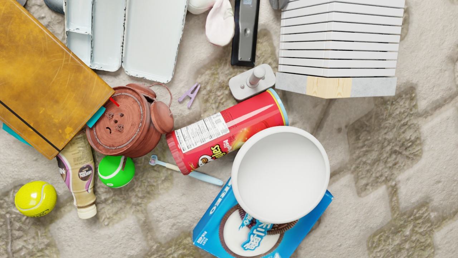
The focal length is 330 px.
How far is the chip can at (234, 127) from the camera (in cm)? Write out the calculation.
Opposite edges: (172, 156), (283, 106)
True span across the view ≈ 22.7 cm
Span in the image = √((283 - 172)² + (156 - 106)²) = 122 px
Depth = focal length · true span / span in the image = 330 · 22.7 / 122 = 61.4 cm
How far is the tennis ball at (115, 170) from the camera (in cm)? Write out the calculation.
Opposite edges: (97, 171), (135, 171)
True span across the view ≈ 6.9 cm
Span in the image = 135 - 97 = 38 px
Depth = focal length · true span / span in the image = 330 · 6.9 / 38 = 59.9 cm
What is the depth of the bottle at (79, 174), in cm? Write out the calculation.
Opposite edges: (72, 138), (91, 217)
True span across the view ≈ 15.0 cm
Span in the image = √((91 - 72)² + (217 - 138)²) = 81 px
Depth = focal length · true span / span in the image = 330 · 15.0 / 81 = 61.1 cm
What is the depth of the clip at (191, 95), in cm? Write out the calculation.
Opposite edges: (200, 86), (187, 105)
True span across the view ≈ 4.4 cm
Span in the image = √((200 - 187)² + (105 - 86)²) = 23 px
Depth = focal length · true span / span in the image = 330 · 4.4 / 23 = 63.1 cm
